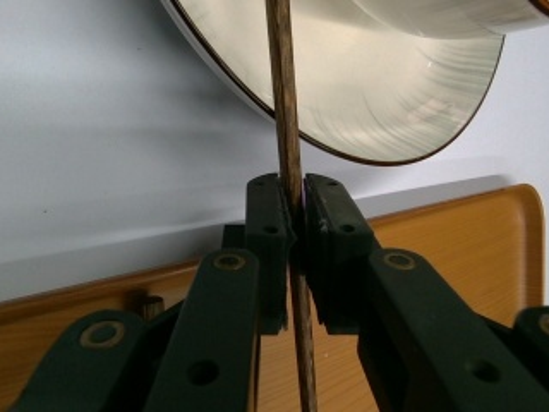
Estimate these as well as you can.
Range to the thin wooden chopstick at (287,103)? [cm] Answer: I'd say 8.6 centimetres.
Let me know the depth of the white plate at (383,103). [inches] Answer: It's about 5.8 inches away.
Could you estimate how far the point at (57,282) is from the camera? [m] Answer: 0.095 metres from the camera.
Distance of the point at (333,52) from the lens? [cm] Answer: Its depth is about 13.8 centimetres.
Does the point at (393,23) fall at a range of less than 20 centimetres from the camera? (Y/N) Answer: Y.
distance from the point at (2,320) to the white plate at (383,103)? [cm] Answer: I'd say 13.9 centimetres.
